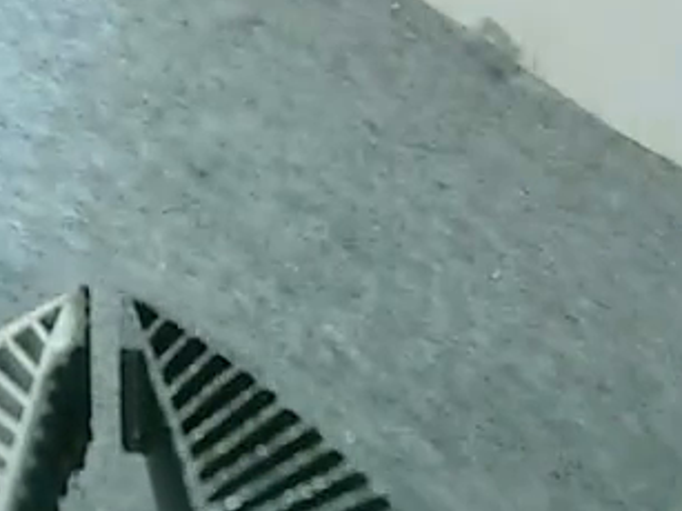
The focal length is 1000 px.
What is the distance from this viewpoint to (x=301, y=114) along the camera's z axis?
0.348 metres

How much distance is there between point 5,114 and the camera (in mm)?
299

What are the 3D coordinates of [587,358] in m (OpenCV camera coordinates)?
(0.073, 0.030, 0.320)

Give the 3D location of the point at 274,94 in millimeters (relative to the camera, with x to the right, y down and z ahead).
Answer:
(-23, -56, 349)

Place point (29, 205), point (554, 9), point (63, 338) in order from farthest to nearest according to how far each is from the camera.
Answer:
point (554, 9) > point (29, 205) > point (63, 338)

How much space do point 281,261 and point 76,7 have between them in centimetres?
12.6

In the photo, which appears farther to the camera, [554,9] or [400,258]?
[554,9]

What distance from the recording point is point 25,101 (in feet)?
1.001

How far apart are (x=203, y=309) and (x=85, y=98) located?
87 millimetres

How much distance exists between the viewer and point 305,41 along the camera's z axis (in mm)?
379

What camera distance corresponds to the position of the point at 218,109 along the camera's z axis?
1.095 ft

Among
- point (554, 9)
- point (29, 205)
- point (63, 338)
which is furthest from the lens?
point (554, 9)

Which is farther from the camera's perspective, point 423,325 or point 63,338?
point 423,325

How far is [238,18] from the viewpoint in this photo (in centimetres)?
37.2

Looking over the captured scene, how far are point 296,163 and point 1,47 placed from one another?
106mm

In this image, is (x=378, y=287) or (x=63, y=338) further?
(x=378, y=287)

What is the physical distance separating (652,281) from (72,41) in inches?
8.40

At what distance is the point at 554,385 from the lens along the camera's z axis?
0.308 metres

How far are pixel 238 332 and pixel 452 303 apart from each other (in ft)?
0.236

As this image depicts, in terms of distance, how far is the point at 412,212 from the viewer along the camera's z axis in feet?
1.098

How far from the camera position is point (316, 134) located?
0.344 meters

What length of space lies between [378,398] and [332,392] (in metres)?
0.013

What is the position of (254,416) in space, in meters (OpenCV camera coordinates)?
(-0.009, 0.017, 0.107)
